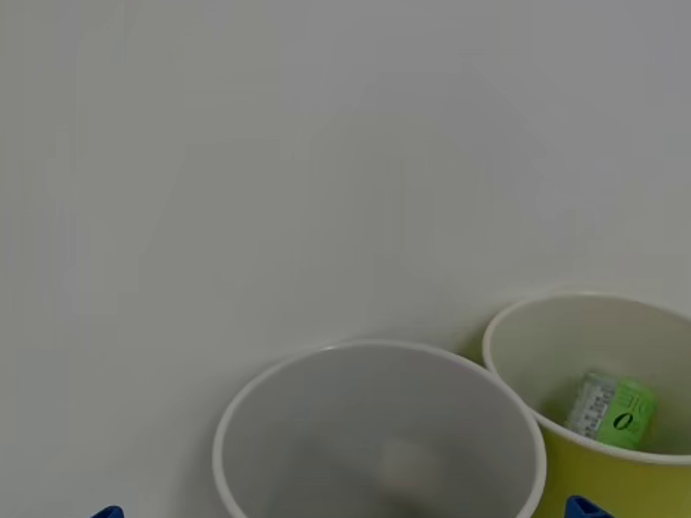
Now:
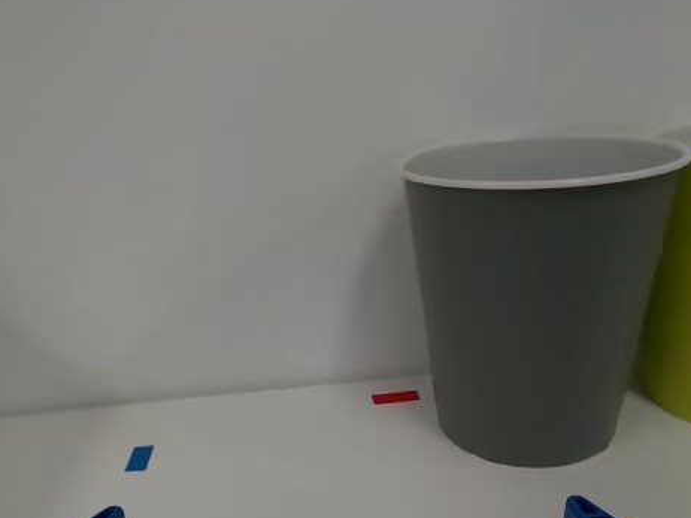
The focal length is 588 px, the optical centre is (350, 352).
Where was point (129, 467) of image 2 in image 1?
out of view
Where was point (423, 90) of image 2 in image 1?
[232, 319]
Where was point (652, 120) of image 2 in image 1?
[483, 306]
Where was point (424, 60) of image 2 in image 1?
[230, 289]
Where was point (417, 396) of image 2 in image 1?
out of view
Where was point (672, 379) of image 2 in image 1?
out of view
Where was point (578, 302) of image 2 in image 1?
out of view
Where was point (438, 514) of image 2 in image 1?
out of view
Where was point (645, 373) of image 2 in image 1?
out of view
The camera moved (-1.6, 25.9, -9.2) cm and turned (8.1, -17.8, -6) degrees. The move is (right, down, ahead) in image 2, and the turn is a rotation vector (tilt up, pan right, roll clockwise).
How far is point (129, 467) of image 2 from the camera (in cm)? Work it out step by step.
In image 1: out of view, so can't triangulate
Depth ≈ 51.6 cm
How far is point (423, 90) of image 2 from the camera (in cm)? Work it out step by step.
In image 1: (232, 319)
Lens distortion: small
Without the rotation = (232, 319) rotated by (-8.1, 17.8, 6) degrees = (416, 400)
Shift in y = 400 − 90 = 310 px
Pixels from centre = 400 − 352 = 48 px
Depth = (focal length × move down − pixels from centre × move ahead) / shift = (588 × 25.9 − 48 × (-9.2)) / 310 = (15229.2 − (-441.6)) / 310 = 15670.8 / 310 = 50.6 cm
